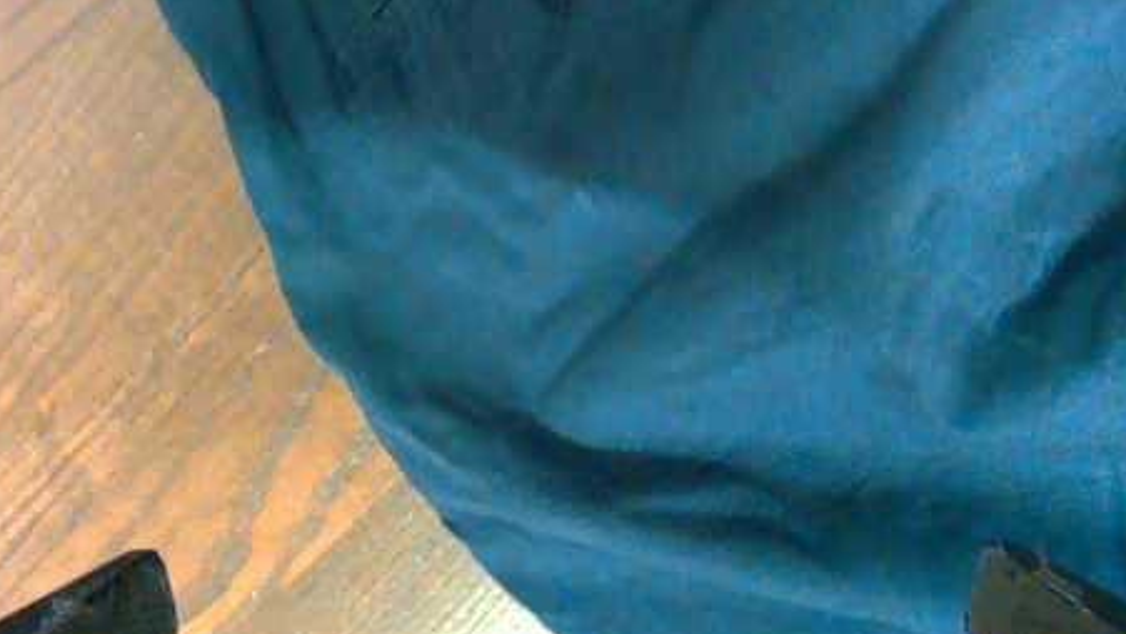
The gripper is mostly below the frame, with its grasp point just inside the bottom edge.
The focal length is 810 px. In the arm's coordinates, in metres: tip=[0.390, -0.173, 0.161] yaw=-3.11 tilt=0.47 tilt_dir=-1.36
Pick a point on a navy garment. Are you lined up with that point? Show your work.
Navy garment: at (807, 185)
Spot straight below the gripper: (607, 466)
Error right in the picture ≈ 0.045 m
Error up in the picture ≈ 0.068 m
Picture right, in the arm's axes = (cos(yaw), sin(yaw)) = (cos(-3.11), sin(-3.11)) = (-1.000, -0.032)
Picture up, in the arm's axes = (-sin(yaw), cos(yaw)) = (0.032, -1.000)
Move = error right × picture right + error up × picture up = 0.045 × (-1.000, -0.032) + 0.068 × (0.032, -1.000) = (-0.043, -0.069) m
Target = tip + move = (0.390, -0.173) + (-0.043, -0.069) = (0.347, -0.242) m
Distance to move = √((-0.043)² + (-0.069)²) = 0.081 m
Lined up (within 0.02 m)? 0.081 ≥ 0.02, so no
